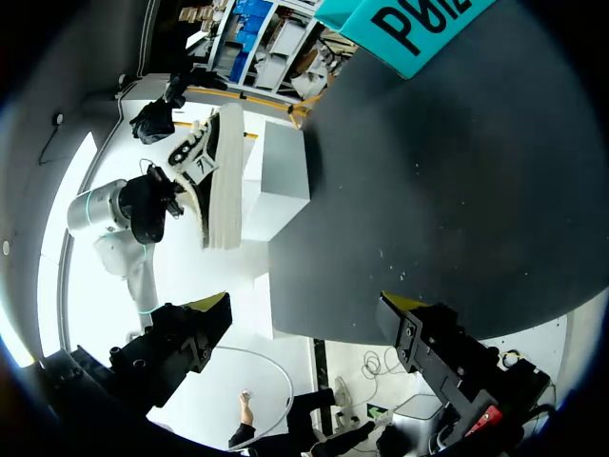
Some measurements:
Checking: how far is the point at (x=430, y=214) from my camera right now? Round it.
~23 cm.
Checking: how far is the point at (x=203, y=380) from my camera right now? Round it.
~110 cm.
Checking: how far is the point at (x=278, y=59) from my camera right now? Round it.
~160 cm.
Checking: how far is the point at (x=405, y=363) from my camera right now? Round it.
~7 cm.
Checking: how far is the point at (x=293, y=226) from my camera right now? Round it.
~63 cm.
